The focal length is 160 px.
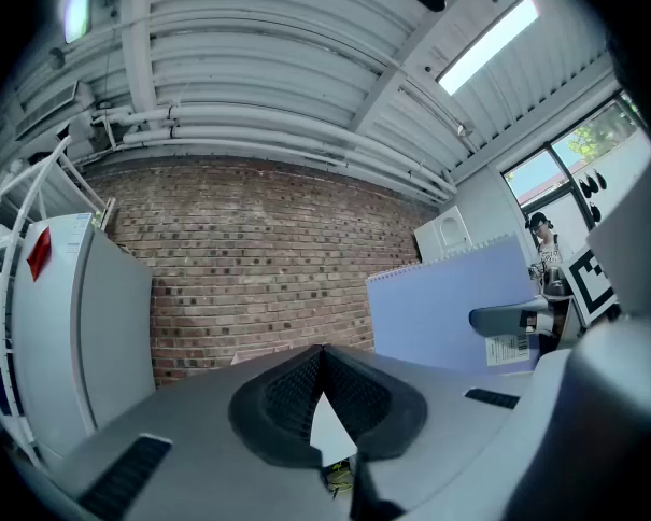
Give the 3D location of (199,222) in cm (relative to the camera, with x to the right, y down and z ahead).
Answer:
(-83.4, -25.8, 91.1)

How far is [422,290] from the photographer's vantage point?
21.3cm

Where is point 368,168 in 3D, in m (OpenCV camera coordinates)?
(0.459, -0.993, 1.588)

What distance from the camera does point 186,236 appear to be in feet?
2.793

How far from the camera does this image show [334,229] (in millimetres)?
1325

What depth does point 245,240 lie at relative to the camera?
1.007 meters

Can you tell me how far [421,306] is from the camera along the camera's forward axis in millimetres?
213

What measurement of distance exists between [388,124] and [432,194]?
123.9 cm

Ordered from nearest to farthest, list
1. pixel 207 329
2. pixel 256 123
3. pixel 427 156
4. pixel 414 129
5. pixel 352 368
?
1. pixel 352 368
2. pixel 207 329
3. pixel 256 123
4. pixel 414 129
5. pixel 427 156

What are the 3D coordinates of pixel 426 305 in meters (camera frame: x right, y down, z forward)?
(0.147, 0.064, 0.208)

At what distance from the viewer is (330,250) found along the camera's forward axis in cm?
124.8

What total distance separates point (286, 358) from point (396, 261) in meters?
1.607

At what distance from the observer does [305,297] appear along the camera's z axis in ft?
3.435

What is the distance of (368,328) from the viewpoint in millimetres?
1161

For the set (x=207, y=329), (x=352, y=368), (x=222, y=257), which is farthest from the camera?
(x=222, y=257)

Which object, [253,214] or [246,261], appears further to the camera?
[253,214]

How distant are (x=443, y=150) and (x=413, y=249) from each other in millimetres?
1544

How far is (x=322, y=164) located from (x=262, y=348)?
1.701 metres

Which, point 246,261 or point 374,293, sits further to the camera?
point 246,261

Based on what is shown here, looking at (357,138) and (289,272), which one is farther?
(357,138)

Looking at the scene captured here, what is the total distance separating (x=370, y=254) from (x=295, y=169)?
41.04 inches

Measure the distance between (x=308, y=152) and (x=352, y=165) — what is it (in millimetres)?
466

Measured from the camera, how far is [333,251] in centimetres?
125.1
